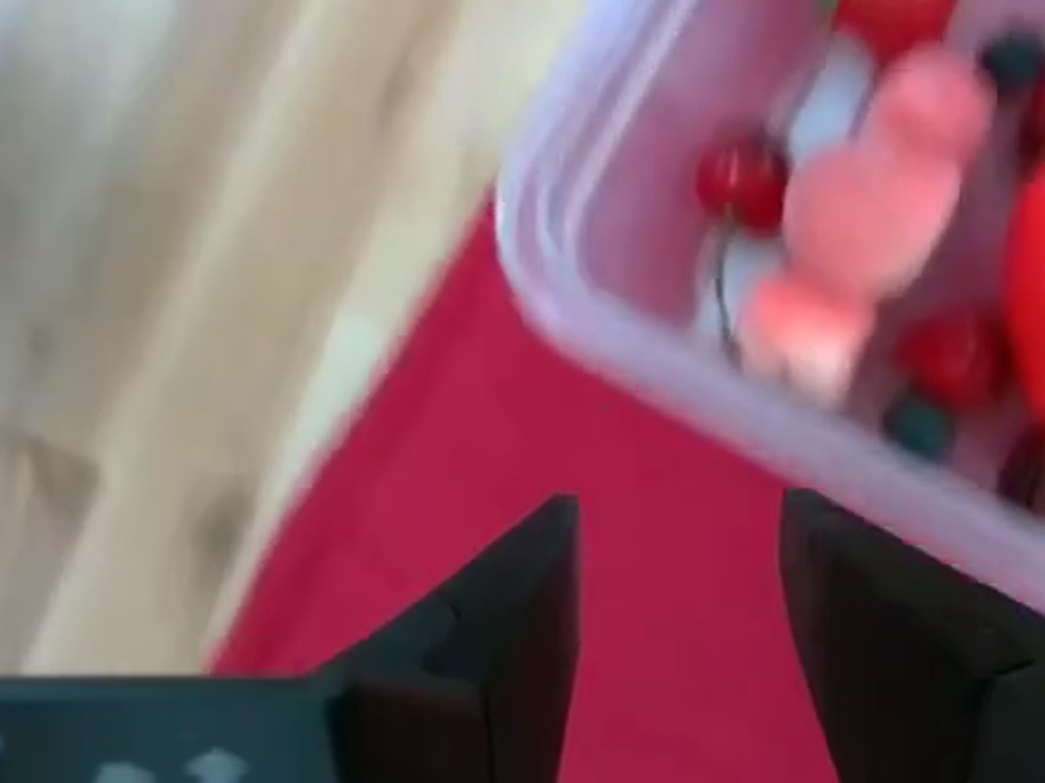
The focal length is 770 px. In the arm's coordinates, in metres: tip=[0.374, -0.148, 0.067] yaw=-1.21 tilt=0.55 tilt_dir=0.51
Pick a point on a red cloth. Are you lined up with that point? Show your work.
Red cloth: at (489, 429)
Where the gripper would land: (677, 529)
Error right in the image ~ -0.045 m
Error up in the image ~ 0.025 m
Image right, in the arm's axes = (cos(yaw), sin(yaw)) = (cos(-1.21), sin(-1.21)) = (0.353, -0.936)
Image up, in the arm's axes = (-sin(yaw), cos(yaw)) = (0.936, 0.353)
Move = error right * image right + error up * image up = -0.045 * (0.353, -0.936) + 0.025 * (0.936, 0.353) = (0.008, 0.051) m
Target = tip + move = (0.374, -0.148) + (0.008, 0.051) = (0.382, -0.097) m
Length of the move = sqrt(0.008**2 + 0.051**2) = 0.052 m
Lined up (within 0.02 m)? 0.052 >= 0.02, so no
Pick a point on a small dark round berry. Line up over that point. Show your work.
Small dark round berry: at (1012, 58)
Where the gripper would land: (677, 529)
Error right in the image ~ 0.077 m
Error up in the image ~ 0.105 m
Image right, in the arm's axes = (cos(yaw), sin(yaw)) = (cos(-1.21), sin(-1.21)) = (0.353, -0.936)
Image up, in the arm's axes = (-sin(yaw), cos(yaw)) = (0.936, 0.353)
Move = error right * image right + error up * image up = 0.077 * (0.353, -0.936) + 0.105 * (0.936, 0.353) = (0.125, -0.035) m
Target = tip + move = (0.374, -0.148) + (0.125, -0.035) = (0.499, -0.183) m
Length of the move = sqrt(0.125**2 + (-0.035)**2) = 0.130 m
Lined up already (within 0.02 m)? 0.130 >= 0.02, so no
